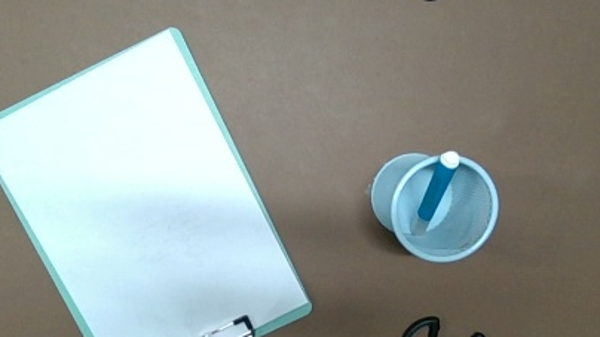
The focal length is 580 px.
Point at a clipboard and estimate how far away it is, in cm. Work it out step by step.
Position in the image: (118, 167)
Edges: (46, 265), (244, 168)
Apparent size = sqrt((244 - 46)^2 + (265 - 168)^2) = 220 px
Real size ≈ 22.0 cm
Depth = focal length * real size / apparent size = 580 * 22.0 / 220 = 58.0 cm
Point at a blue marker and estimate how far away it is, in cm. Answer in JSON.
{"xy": [449, 162], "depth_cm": 44.8}
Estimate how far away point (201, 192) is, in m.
0.563
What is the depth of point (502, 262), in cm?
58.1
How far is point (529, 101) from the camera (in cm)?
55.8
